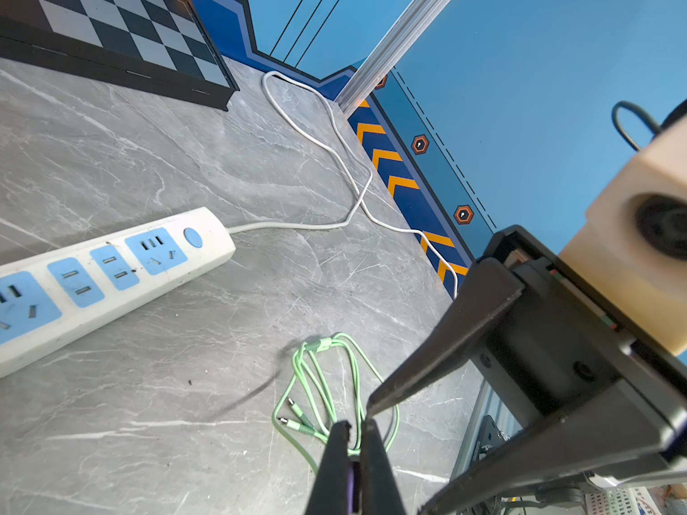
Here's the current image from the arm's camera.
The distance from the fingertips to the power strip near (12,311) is 21.1 centimeters.
